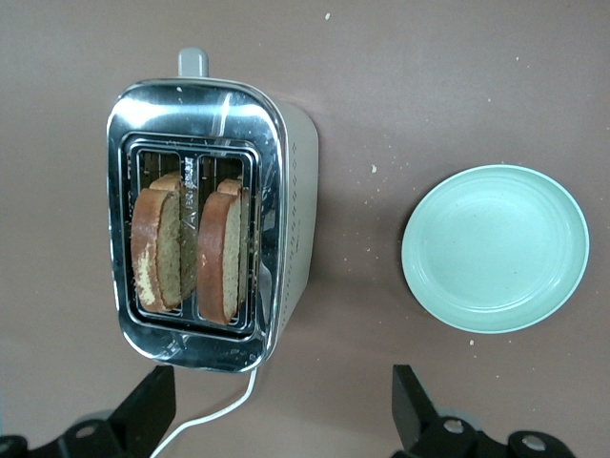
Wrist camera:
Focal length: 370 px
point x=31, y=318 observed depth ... 0.585 m
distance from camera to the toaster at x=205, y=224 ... 0.253 m
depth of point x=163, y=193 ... 0.268 m
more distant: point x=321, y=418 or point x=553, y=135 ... Point x=321, y=418
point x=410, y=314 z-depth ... 0.475 m
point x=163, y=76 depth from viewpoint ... 0.458 m
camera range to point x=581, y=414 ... 0.467 m
